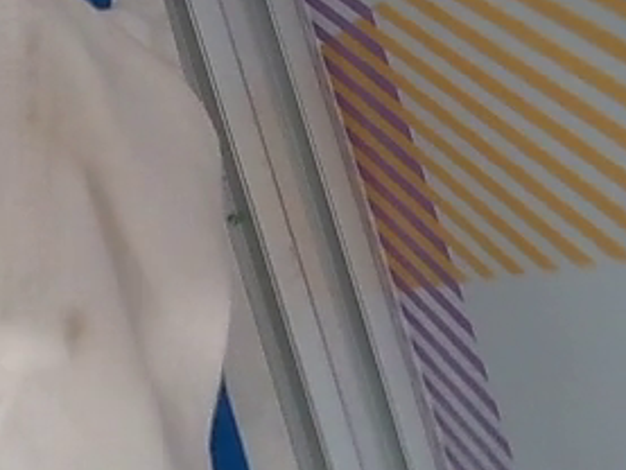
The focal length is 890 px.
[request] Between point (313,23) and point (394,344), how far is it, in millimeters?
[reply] 102 mm.
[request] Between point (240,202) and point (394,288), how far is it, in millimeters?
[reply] 63 mm.
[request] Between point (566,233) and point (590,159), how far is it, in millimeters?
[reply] 22 mm.
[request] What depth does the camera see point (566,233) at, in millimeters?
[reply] 235 mm.
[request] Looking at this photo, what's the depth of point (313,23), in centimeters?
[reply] 28.0 cm.
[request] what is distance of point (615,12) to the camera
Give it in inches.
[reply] 8.1 in.
